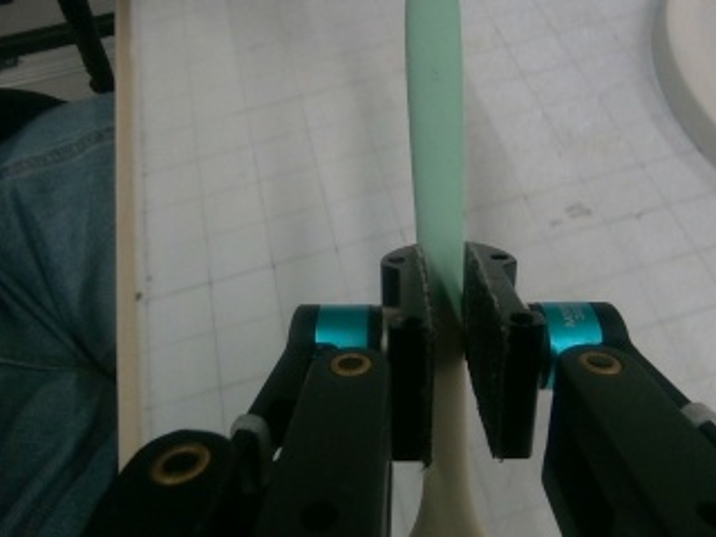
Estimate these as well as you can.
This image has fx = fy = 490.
please estimate depth for pixel column 710, row 121
(Unit: centimeters)
Answer:
approx. 16.8 cm
How far off is the green handle at column 435, row 135 from whoever took this picture? (Unit: centimeters)
Answer:
approx. 10.2 cm
Which one is less deep in the scene, pixel column 14, row 59 or pixel column 385, row 200?
Answer:
pixel column 385, row 200
Distance of pixel column 126, row 370 from the lens? (Unit: centimeters)
Answer:
approx. 17.0 cm
I'd like the distance from the camera to pixel column 448, row 206. (Unit: centimeters)
Answer:
approx. 9.7 cm
What's nearer the camera in this picture, pixel column 7, row 390 or pixel column 473, row 441?
Answer:
pixel column 473, row 441
